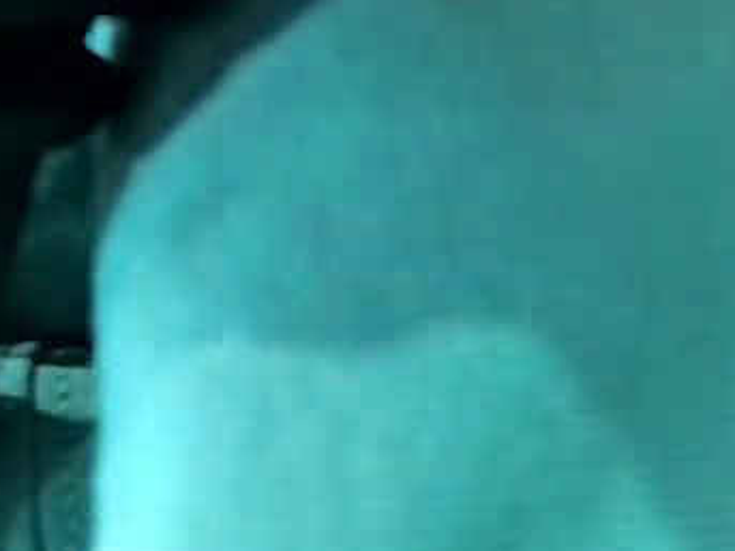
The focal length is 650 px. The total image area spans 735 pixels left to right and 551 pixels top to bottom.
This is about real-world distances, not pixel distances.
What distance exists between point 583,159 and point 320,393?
0.189 ft

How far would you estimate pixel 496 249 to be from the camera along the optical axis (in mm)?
104

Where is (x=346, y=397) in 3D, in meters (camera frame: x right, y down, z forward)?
(-0.003, 0.018, 0.098)

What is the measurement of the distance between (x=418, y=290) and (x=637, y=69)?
5.4cm

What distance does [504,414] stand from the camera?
0.098 m

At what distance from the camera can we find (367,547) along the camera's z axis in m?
0.092

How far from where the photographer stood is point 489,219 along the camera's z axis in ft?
0.346

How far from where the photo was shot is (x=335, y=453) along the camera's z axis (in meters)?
0.095

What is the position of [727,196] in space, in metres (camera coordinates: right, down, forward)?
(0.059, -0.013, 0.109)

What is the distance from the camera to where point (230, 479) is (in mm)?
96

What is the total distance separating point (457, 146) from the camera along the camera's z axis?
0.350 ft

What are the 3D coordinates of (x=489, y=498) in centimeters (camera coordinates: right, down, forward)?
(1.8, 3.2, 9.5)

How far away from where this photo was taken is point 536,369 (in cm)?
10.1

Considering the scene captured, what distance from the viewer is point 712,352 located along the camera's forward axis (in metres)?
0.102

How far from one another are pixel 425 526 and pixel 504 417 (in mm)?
20
